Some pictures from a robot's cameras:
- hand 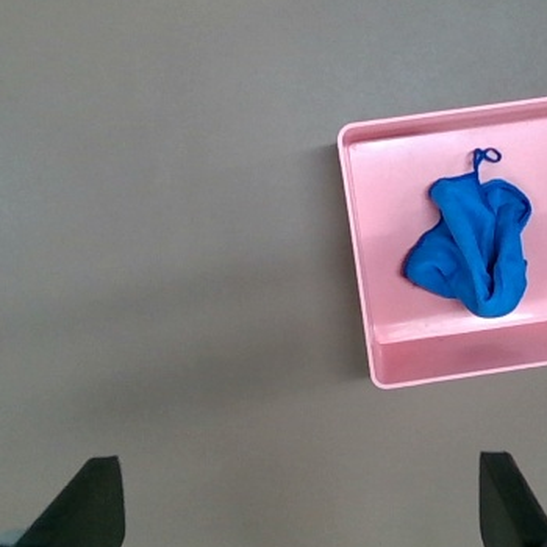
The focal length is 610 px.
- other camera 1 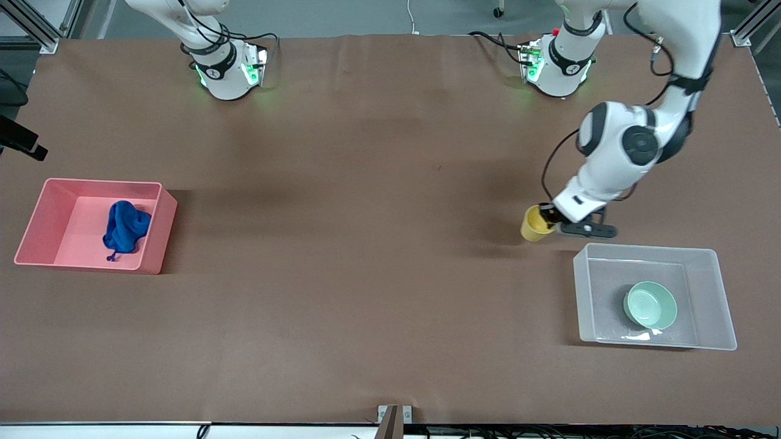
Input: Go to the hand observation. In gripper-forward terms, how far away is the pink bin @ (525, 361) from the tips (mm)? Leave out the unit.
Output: 395
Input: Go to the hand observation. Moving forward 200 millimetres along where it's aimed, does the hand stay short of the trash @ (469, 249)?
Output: Yes
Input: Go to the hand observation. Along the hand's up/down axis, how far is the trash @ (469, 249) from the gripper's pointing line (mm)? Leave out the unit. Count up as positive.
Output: +8
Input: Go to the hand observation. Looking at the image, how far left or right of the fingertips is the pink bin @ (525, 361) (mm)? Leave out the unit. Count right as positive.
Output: +188
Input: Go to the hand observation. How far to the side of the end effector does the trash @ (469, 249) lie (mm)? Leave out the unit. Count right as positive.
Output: +136
